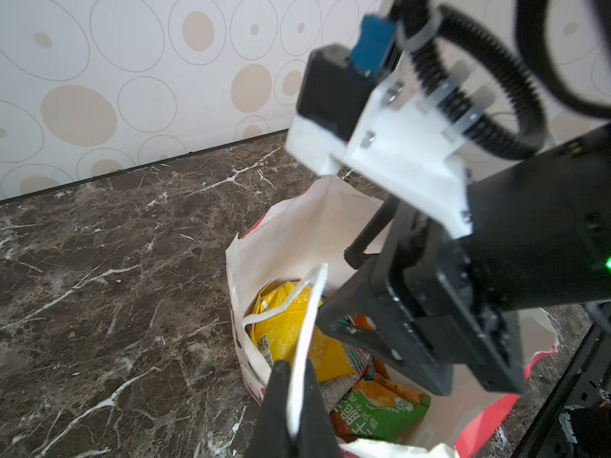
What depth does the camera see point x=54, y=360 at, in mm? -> 311 mm
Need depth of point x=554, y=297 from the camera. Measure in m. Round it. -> 0.10 m
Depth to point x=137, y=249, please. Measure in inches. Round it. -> 16 in
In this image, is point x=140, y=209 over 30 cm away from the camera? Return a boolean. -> true
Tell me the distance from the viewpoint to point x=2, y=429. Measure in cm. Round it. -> 27 cm
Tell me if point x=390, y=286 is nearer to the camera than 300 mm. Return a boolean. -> true
